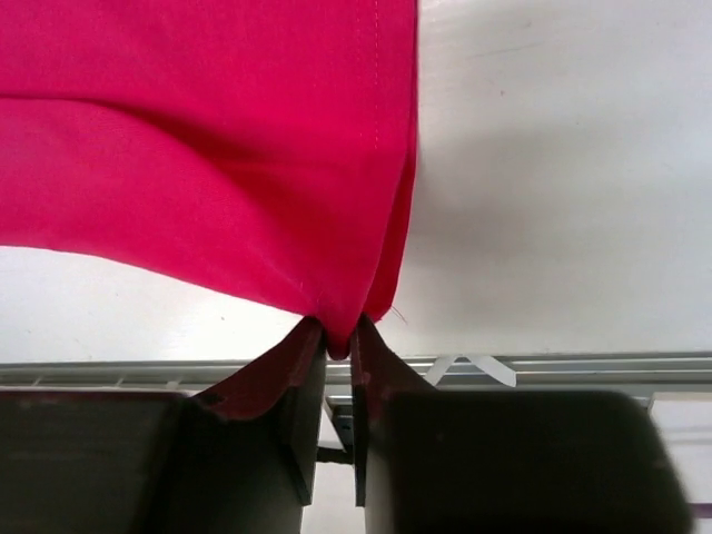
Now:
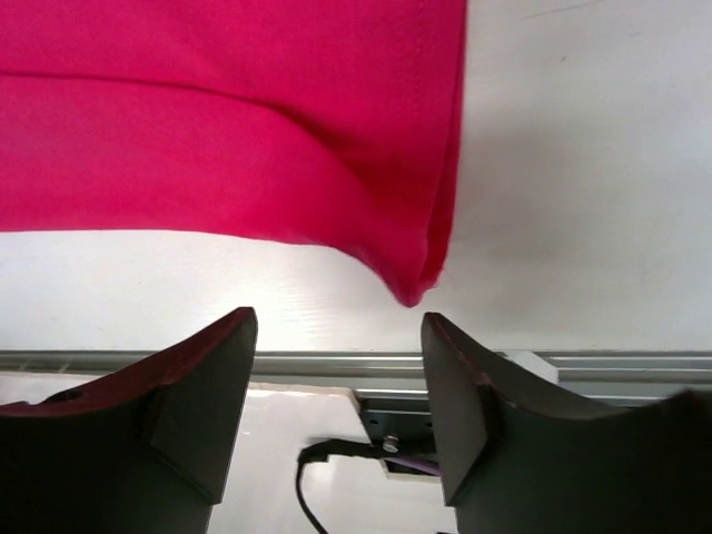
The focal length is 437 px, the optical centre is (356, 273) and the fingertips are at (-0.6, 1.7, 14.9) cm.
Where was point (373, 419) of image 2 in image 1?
[345, 425]
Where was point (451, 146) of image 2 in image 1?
[406, 172]
